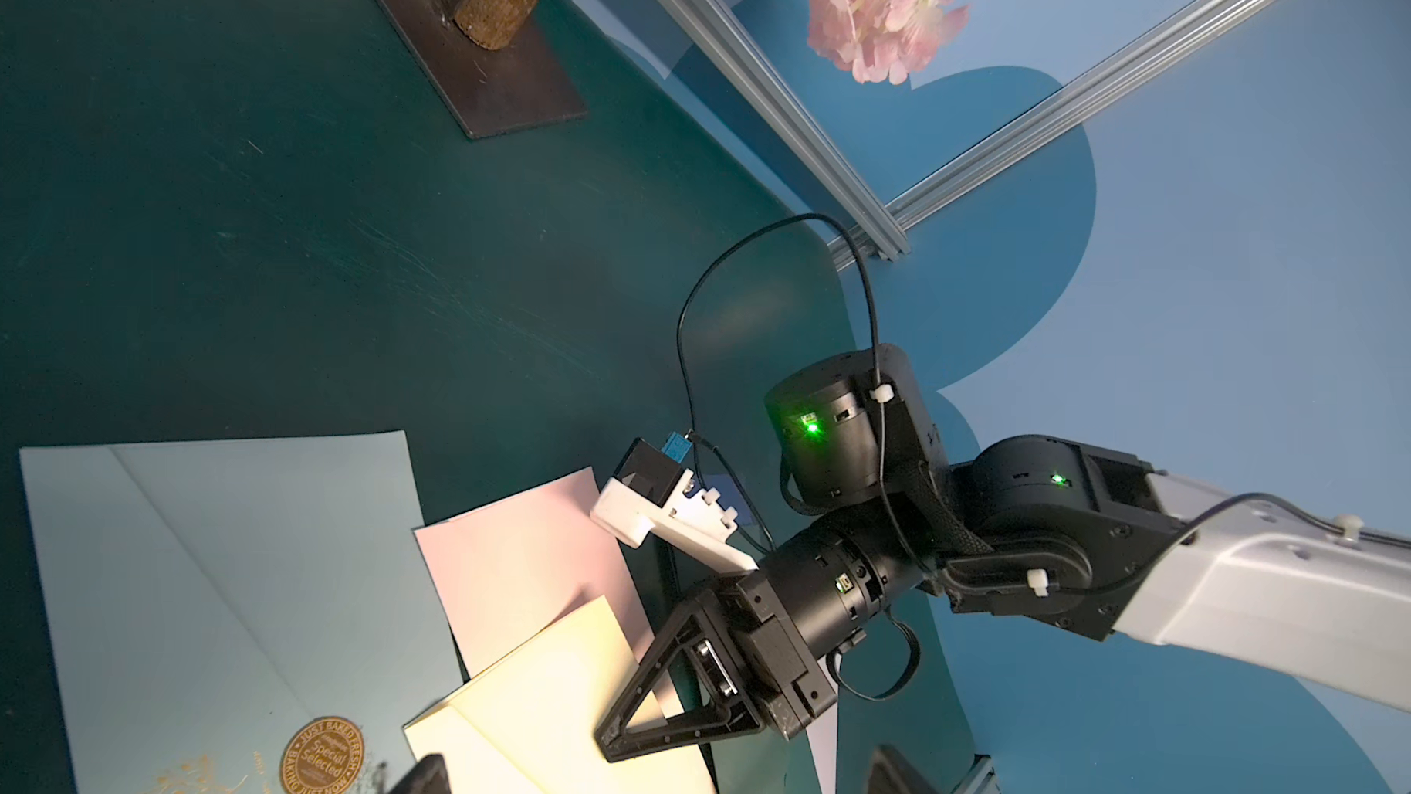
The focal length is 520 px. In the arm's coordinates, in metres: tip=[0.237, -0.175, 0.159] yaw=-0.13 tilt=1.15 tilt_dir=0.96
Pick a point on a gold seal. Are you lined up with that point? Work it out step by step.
Gold seal: at (323, 753)
Spot straight below the gripper: (366, 754)
Offset right in the picture ≈ -0.014 m
Offset up in the picture ≈ 0.000 m
Picture right, in the arm's axes = (cos(yaw), sin(yaw)) = (cos(-0.13), sin(-0.13)) = (0.992, -0.130)
Picture up, in the arm's axes = (-sin(yaw), cos(yaw)) = (0.130, 0.992)
Move = offset right × picture right + offset up × picture up = -0.014 × (0.992, -0.130) + 0.000 × (0.130, 0.992) = (-0.014, 0.002) m
Target = tip + move = (0.237, -0.175) + (-0.014, 0.002) = (0.223, -0.173) m
Length of the move = √((-0.014)² + 0.002²) = 0.014 m
Lined up (within 0.02 m)? 0.014 < 0.02, so yes
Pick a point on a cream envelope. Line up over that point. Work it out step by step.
Cream envelope: at (533, 704)
Spot straight below the gripper: (366, 754)
Offset right in the picture ≈ 0.068 m
Offset up in the picture ≈ 0.019 m
Picture right, in the arm's axes = (cos(yaw), sin(yaw)) = (cos(-0.13), sin(-0.13)) = (0.992, -0.130)
Picture up, in the arm's axes = (-sin(yaw), cos(yaw)) = (0.130, 0.992)
Move = offset right × picture right + offset up × picture up = 0.068 × (0.992, -0.130) + 0.019 × (0.130, 0.992) = (0.070, 0.010) m
Target = tip + move = (0.237, -0.175) + (0.070, 0.010) = (0.307, -0.165) m
Length of the move = √(0.070² + 0.010²) = 0.071 m
Already lined up (within 0.02 m)? 0.071 ≥ 0.02, so no
